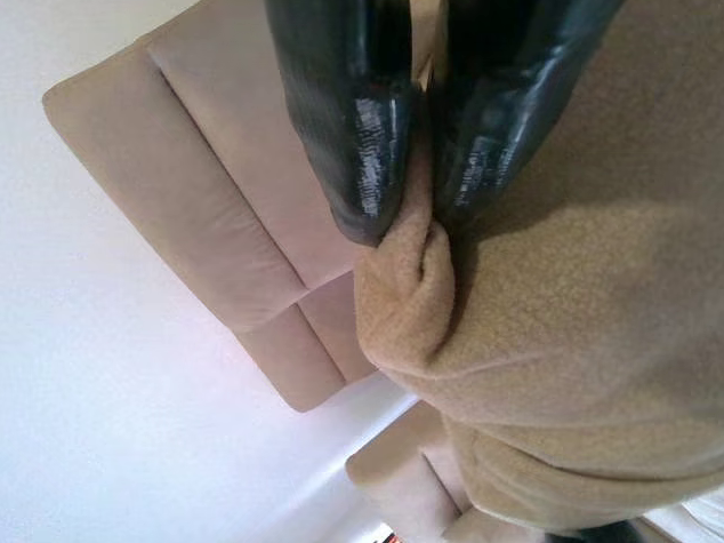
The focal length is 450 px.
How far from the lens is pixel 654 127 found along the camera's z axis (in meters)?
0.084

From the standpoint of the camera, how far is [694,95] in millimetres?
83

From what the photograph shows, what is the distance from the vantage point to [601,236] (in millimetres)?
85

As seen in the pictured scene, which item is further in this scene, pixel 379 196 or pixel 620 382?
pixel 620 382

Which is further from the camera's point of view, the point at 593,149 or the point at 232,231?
the point at 232,231

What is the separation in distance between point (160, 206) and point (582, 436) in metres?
0.894

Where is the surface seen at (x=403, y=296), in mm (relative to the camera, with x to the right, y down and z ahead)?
(8, 5, 85)

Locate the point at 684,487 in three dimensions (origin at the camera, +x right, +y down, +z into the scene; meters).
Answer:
(0.094, 0.063, 0.133)

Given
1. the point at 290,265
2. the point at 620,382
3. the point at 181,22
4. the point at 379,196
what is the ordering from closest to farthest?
the point at 379,196
the point at 620,382
the point at 181,22
the point at 290,265

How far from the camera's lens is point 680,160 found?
8.4cm

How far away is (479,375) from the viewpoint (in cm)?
9.5

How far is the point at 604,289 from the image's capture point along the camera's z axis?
85 mm

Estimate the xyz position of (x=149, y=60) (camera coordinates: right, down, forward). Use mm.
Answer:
(-372, -369, 808)

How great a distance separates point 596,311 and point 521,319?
0.014 metres

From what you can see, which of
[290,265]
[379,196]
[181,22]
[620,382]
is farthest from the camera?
[290,265]

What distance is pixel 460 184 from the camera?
7.2cm

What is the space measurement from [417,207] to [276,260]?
911 mm

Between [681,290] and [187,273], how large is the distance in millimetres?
939

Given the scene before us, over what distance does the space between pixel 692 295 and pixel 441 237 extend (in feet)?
0.173

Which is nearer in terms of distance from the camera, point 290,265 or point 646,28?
point 646,28

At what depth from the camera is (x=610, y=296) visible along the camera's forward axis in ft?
0.279

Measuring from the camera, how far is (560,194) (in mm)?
87

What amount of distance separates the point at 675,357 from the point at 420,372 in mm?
58
